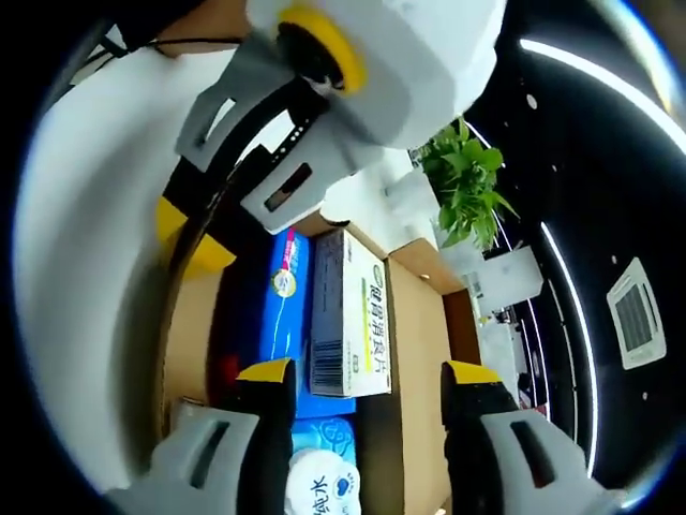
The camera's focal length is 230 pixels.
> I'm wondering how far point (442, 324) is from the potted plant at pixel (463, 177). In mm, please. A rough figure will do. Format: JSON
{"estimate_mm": 382}
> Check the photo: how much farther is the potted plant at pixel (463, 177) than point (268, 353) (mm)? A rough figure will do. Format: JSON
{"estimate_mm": 369}
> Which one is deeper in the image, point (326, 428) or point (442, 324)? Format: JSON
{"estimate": "point (442, 324)"}
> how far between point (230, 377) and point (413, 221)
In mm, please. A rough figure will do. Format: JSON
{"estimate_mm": 608}
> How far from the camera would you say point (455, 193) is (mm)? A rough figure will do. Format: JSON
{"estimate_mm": 463}
